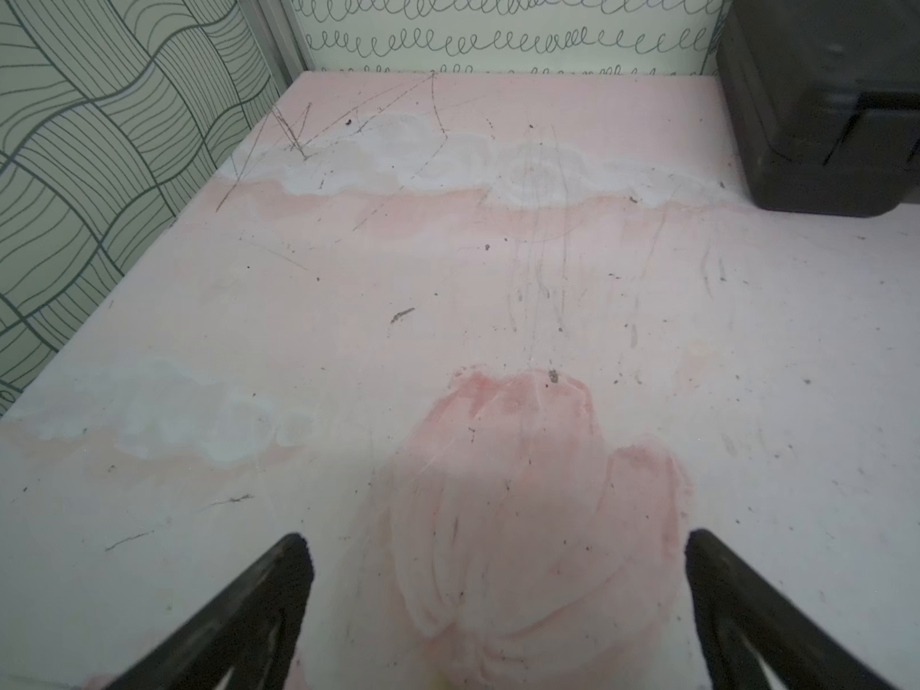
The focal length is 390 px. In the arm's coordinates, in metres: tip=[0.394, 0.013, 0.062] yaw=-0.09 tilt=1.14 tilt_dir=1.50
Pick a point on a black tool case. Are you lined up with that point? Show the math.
Black tool case: pixel (885, 102)
Where the gripper would land if lowered straight down: (505, 585)
Gap right in the picture ≈ 0.176 m
Gap up in the picture ≈ 0.163 m
Picture right, in the arm's axes = (cos(yaw), sin(yaw)) = (cos(-0.09), sin(-0.09)) = (0.996, -0.090)
Picture up, in the arm's axes = (-sin(yaw), cos(yaw)) = (0.090, 0.996)
Move = gap right × picture right + gap up × picture up = 0.176 × (0.996, -0.090) + 0.163 × (0.090, 0.996) = (0.190, 0.147) m
New position = tip + move = (0.394, 0.013) + (0.190, 0.147) = (0.584, 0.160) m
Distance to move = √(0.190² + 0.147²) = 0.240 m
Lined up (within 0.02 m)? 0.240 ≥ 0.02, so no
